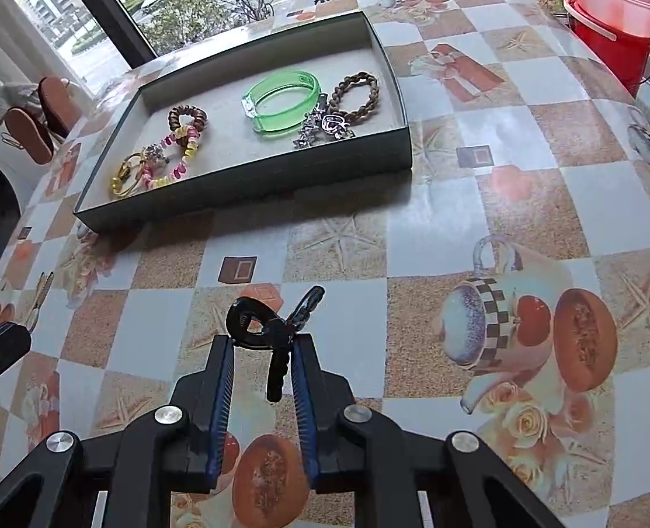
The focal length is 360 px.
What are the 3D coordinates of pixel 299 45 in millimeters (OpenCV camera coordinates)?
(-18, -232, 333)

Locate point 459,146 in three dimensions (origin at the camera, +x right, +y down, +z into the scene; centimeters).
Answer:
(9.7, -8.0, 22.9)

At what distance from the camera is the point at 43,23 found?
807 millimetres

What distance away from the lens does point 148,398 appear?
0.196m

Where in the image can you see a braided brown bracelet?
[360, 91]

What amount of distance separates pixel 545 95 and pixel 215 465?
12.29 inches

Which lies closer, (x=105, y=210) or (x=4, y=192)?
(x=105, y=210)

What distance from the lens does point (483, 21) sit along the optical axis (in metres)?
0.297

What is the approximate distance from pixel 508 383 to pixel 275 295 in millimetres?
140

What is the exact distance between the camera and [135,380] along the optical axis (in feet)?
0.670

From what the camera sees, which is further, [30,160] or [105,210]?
[30,160]

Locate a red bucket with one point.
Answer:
[611,48]

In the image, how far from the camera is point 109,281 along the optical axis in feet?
0.842

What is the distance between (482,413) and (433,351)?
4.1 cm

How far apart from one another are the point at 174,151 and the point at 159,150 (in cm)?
2.1

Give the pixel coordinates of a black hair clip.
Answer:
[264, 331]

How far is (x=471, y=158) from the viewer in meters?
0.221

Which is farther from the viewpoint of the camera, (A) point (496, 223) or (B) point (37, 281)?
(B) point (37, 281)

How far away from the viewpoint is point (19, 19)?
2.234 ft

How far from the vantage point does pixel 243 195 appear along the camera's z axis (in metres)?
0.251
